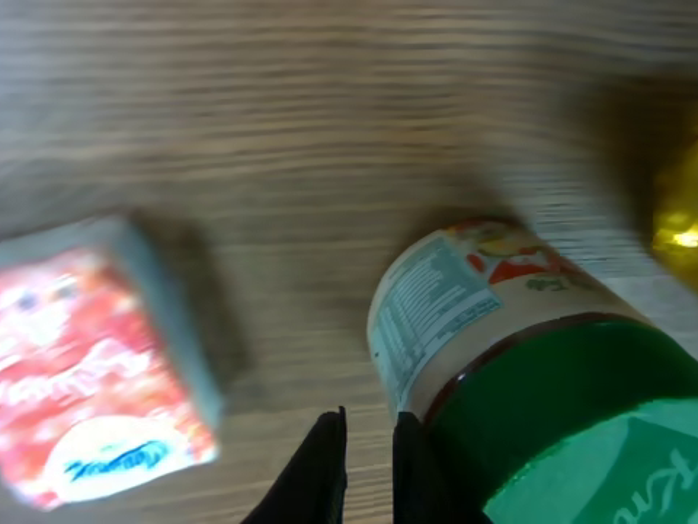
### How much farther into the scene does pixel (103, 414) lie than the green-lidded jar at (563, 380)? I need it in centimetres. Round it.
5

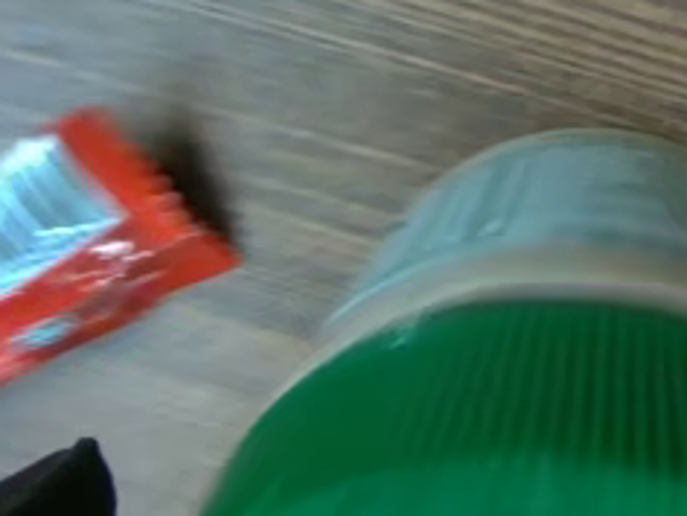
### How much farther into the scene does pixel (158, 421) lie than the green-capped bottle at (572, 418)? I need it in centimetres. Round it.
10

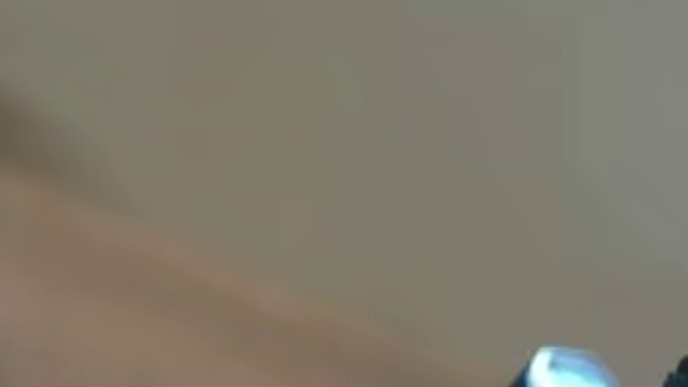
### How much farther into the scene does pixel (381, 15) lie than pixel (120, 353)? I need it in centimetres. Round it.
12

